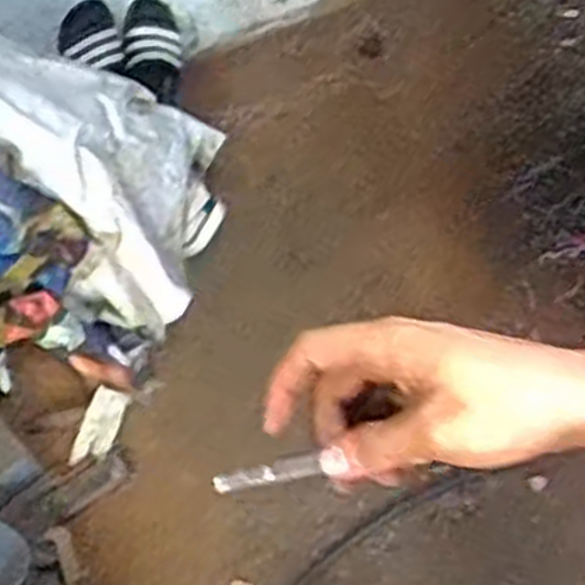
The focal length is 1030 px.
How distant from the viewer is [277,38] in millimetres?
2148

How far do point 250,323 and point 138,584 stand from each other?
18.67 inches

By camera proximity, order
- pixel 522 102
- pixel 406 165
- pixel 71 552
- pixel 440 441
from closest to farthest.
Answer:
1. pixel 440 441
2. pixel 71 552
3. pixel 406 165
4. pixel 522 102

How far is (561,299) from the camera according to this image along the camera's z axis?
71.38 inches

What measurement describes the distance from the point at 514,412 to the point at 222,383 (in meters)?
1.32

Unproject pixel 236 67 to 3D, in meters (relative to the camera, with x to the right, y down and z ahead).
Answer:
(-0.117, -0.467, 2.103)

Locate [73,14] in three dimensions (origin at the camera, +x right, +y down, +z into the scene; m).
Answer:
(-0.398, -0.502, 1.822)

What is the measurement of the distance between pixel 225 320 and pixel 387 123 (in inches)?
19.94

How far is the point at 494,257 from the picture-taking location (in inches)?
72.54

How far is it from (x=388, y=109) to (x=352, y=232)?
0.28 metres

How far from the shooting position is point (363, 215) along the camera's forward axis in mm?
1894

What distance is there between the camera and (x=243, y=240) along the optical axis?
1.85 meters

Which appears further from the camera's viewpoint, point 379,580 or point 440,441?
point 379,580

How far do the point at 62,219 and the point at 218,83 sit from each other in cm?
75.8

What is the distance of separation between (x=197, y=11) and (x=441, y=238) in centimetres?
65.2

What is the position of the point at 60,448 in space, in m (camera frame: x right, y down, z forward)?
(-0.365, 0.243, 1.659)

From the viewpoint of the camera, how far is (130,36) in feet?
6.28

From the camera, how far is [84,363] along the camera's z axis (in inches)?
65.38

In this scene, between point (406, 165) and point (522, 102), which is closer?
point (406, 165)

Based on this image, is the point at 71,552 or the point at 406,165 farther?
the point at 406,165

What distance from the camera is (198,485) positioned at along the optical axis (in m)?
1.63

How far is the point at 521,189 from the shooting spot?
72.51 inches

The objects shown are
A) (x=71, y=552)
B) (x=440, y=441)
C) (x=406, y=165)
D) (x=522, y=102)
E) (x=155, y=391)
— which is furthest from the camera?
(x=522, y=102)
